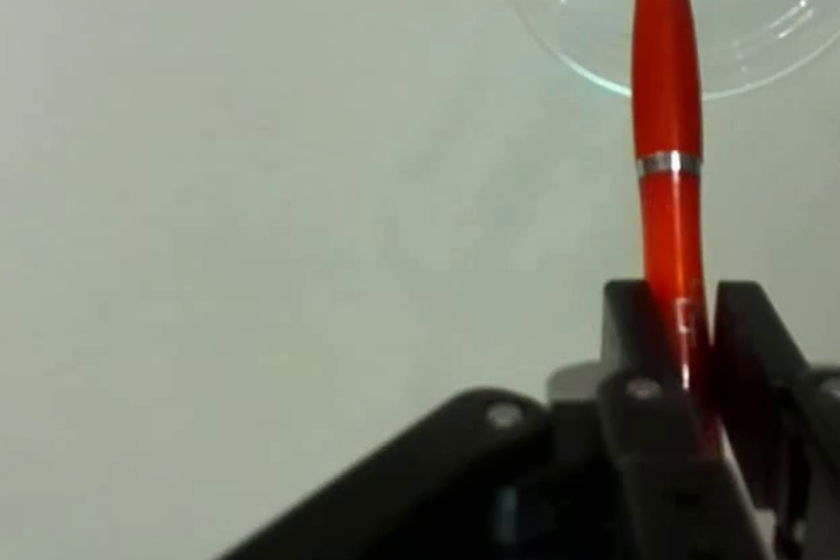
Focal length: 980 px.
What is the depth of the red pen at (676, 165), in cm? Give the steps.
True size ≈ 1.1 cm
Opposite edges: (636, 167), (700, 164)
Apparent size = √((700 − 636)² + (167 − 164)²) = 64 px
Depth = focal length × true size / apparent size = 980 × 1.1 / 64 = 16.8 cm
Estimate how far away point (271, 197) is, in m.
0.36
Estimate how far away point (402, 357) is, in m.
0.40
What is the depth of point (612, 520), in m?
0.11
